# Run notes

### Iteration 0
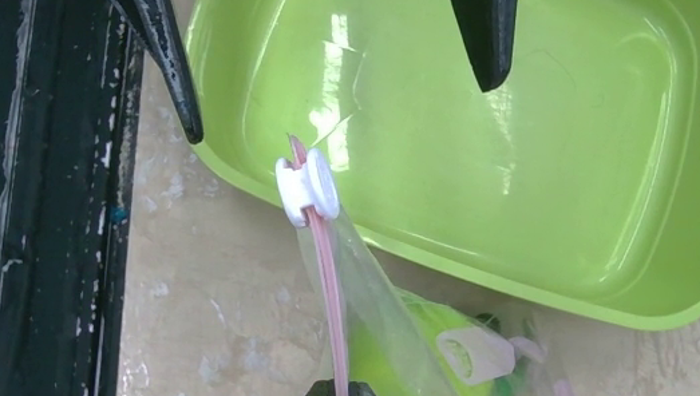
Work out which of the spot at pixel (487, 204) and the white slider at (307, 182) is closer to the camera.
The white slider at (307, 182)

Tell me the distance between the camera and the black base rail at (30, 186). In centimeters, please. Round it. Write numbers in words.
Thirty-eight centimetres

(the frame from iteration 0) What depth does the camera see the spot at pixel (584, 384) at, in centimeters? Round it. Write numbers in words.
Forty centimetres


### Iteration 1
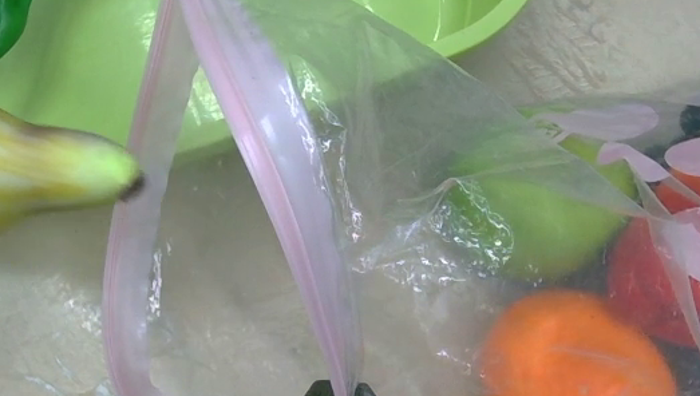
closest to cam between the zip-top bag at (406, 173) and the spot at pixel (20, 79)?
The zip-top bag at (406, 173)

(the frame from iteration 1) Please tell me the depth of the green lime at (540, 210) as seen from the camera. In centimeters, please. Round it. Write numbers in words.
Twenty-four centimetres

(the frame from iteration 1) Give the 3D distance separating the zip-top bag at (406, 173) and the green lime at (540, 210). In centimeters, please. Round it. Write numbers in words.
Six centimetres

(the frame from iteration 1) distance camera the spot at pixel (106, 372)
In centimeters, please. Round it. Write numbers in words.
Twenty-eight centimetres

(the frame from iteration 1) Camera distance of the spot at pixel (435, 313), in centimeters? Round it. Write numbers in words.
Twenty-five centimetres

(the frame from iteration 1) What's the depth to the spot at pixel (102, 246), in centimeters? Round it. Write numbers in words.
Thirty centimetres

